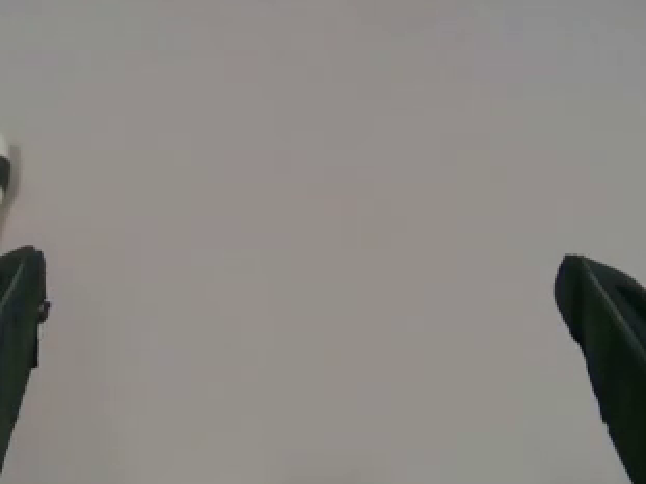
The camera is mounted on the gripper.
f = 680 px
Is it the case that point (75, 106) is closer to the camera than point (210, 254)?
no

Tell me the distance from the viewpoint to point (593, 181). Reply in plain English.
About 0.467 meters from the camera.

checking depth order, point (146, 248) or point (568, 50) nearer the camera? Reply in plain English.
It's point (146, 248).

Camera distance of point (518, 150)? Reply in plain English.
It's about 0.483 meters away.

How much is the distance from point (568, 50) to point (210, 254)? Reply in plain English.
Straight line: 0.363 meters.

